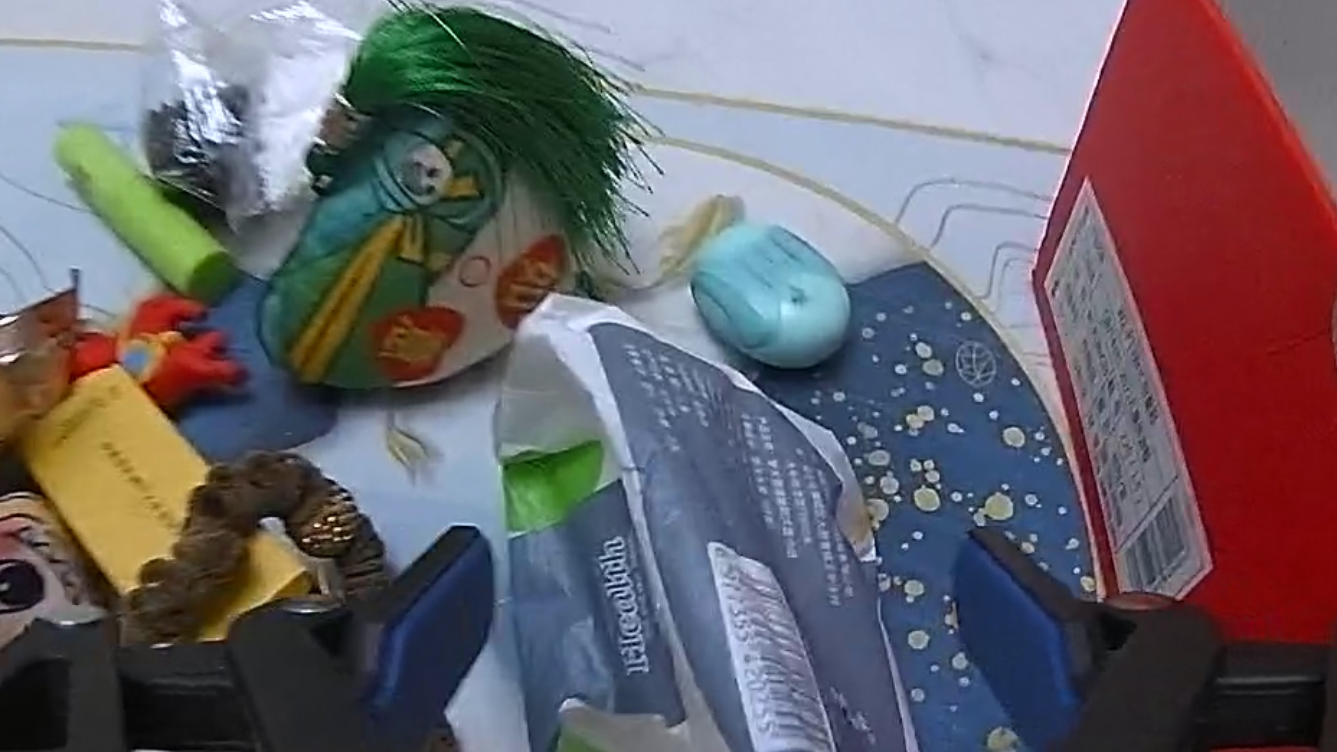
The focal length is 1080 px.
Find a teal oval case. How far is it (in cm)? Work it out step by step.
Position in the image: (770, 291)
Opposite edges: (691, 246), (841, 348)
Apparent size = sqrt((841 - 691)^2 + (348 - 246)^2) = 181 px
True size: about 4.3 cm
Distance = focal length * true size / apparent size = 1080 * 4.3 / 181 = 25.7 cm
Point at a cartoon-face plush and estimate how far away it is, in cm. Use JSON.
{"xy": [2, 584], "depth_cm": 16.7}
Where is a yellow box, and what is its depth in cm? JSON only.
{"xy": [114, 467], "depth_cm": 18.6}
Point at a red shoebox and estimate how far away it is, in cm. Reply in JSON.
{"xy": [1210, 268], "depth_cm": 18.1}
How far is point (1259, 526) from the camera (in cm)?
16.0
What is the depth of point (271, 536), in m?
0.183
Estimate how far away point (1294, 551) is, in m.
0.149
